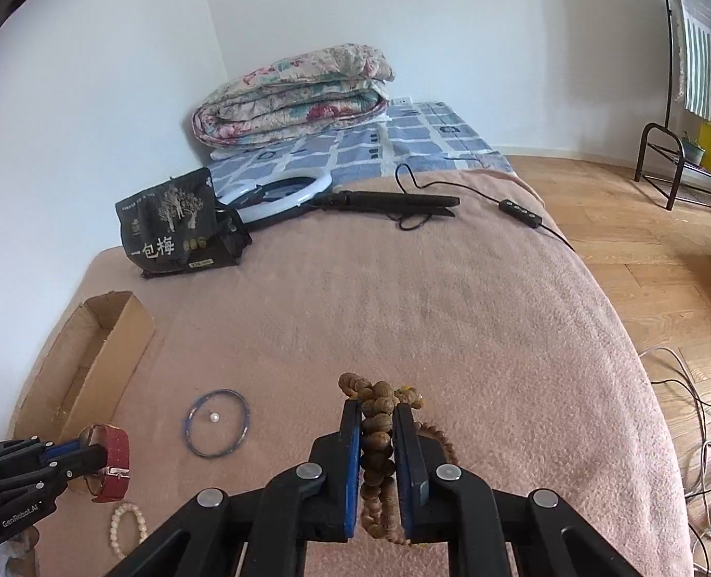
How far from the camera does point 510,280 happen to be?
0.32 metres

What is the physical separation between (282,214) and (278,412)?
0.35 m

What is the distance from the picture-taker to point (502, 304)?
0.981 feet

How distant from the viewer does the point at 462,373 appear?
0.25 m

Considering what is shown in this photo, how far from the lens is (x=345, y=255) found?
0.42 metres

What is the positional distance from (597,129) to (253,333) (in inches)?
78.37

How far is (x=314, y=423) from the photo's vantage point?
0.797ft

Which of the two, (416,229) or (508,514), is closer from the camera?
(508,514)

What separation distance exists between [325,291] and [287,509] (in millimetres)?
314

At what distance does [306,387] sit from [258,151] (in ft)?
3.36

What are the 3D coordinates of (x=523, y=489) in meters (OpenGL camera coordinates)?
(0.117, -0.137, -0.168)

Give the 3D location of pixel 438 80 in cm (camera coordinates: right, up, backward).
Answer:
(38.5, 102.9, -129.2)

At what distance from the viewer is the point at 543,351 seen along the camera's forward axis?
249 millimetres

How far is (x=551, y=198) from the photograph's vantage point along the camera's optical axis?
110.8 centimetres

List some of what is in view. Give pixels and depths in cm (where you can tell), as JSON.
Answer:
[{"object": "wooden bead necklace", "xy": [376, 432]}, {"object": "folded quilt", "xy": [296, 96], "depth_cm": 98.5}]

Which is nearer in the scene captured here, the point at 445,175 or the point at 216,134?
the point at 445,175

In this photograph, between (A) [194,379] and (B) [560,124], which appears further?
(B) [560,124]

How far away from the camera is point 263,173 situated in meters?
0.82
